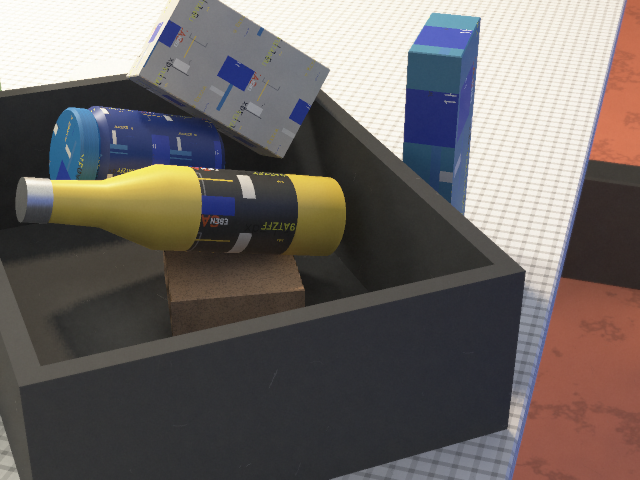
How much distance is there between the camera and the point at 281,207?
818 mm

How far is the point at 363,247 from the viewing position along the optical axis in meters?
0.877

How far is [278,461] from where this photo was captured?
2.222ft

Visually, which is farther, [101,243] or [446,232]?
[101,243]

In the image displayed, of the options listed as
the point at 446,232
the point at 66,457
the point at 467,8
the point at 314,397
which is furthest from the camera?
the point at 467,8

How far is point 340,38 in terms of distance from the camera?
1.389 metres

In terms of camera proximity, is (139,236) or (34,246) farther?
(34,246)

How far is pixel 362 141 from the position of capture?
2.770ft

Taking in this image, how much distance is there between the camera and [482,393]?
721 millimetres

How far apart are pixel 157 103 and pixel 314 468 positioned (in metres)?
0.396

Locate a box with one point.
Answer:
(229,73)

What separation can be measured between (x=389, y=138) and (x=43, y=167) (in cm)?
35.4

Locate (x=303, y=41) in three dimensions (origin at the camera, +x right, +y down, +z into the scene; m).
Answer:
(-0.020, -0.238, 1.379)

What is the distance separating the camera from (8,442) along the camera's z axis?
2.389 feet

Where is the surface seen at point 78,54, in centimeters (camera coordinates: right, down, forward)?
(-28.0, -21.5, 133.2)

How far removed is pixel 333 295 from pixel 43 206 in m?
0.239

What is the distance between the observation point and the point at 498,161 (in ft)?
3.592

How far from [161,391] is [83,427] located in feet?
0.147
